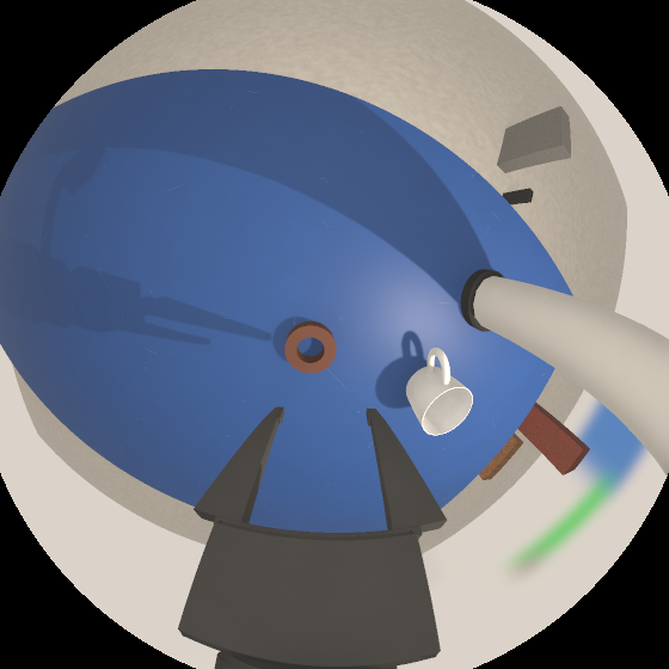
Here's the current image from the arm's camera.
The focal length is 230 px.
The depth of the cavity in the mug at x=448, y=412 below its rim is 6.5 cm.
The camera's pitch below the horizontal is 70°.
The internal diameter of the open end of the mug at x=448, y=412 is 7.6 cm.
